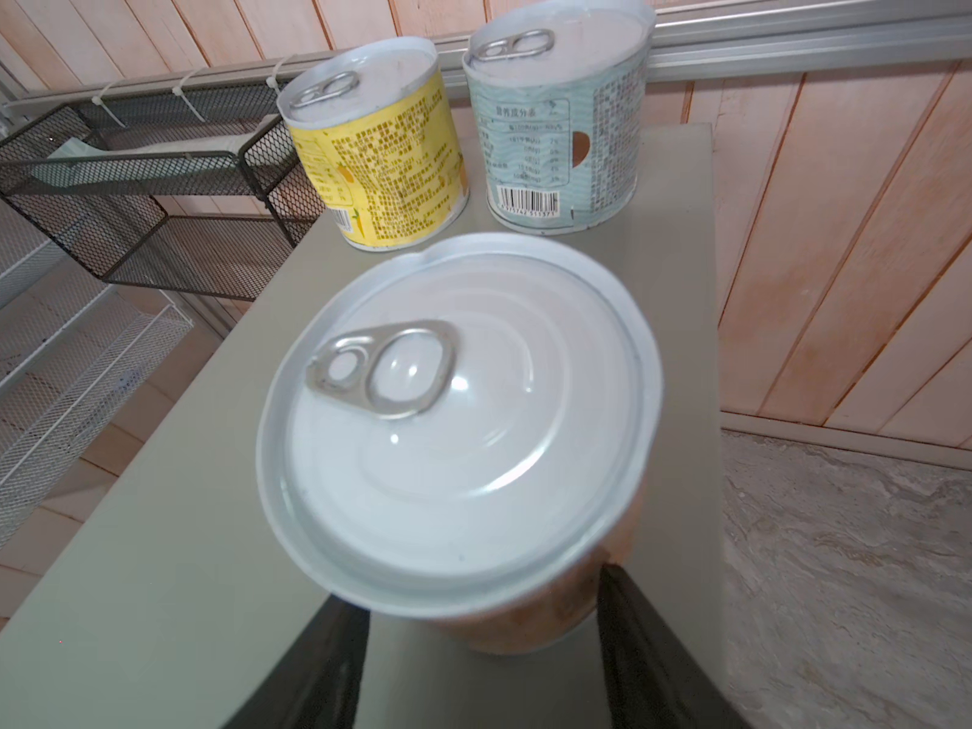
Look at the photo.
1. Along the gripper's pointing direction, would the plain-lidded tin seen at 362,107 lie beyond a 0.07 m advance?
yes
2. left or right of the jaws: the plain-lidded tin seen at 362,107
left
